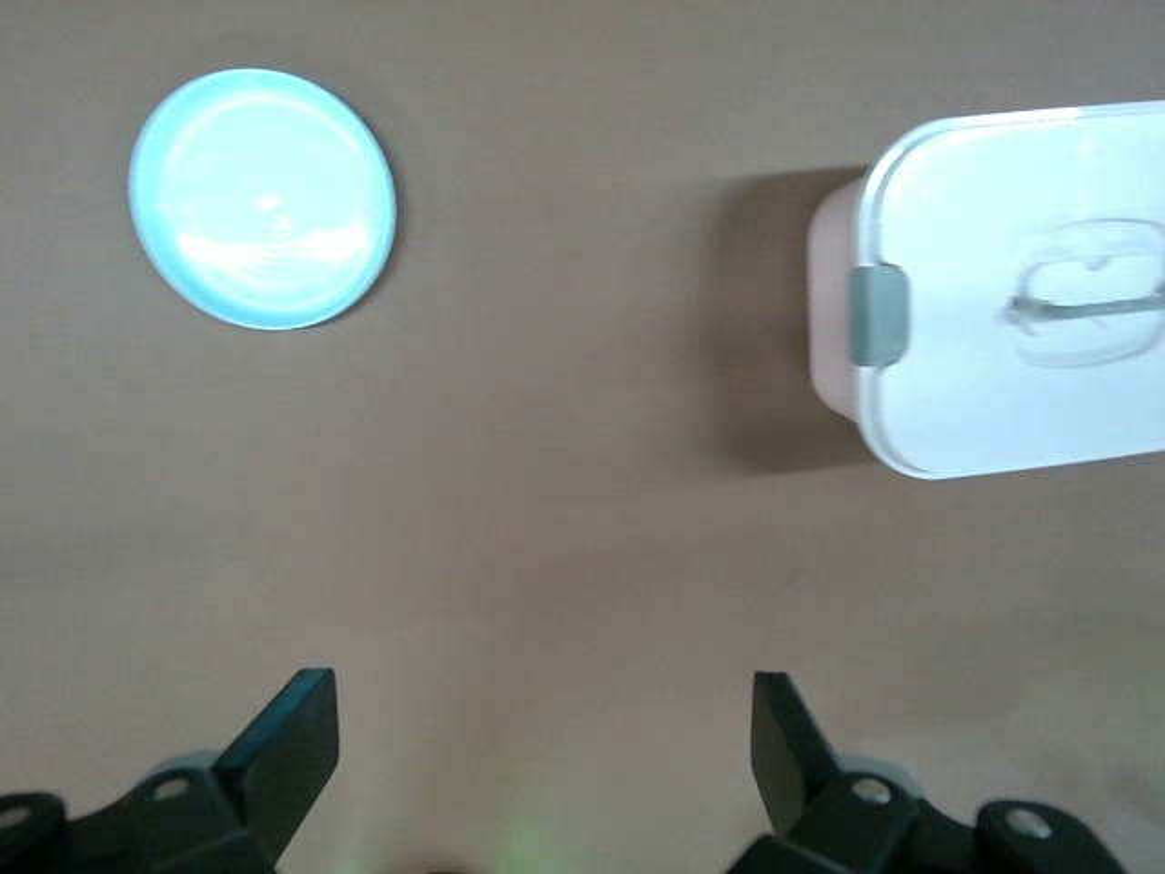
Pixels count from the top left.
1. Edge to edge, how wide is the blue plate at x=264, y=199? [cm]
About 19.1 centimetres
2. Please tell me the depth of the box at x=1020, y=294 as seen from the camera. [cm]
About 46.7 centimetres
3. how far away is the blue plate at x=264, y=199 from the camera in this shot
[cm]
About 53.1 centimetres
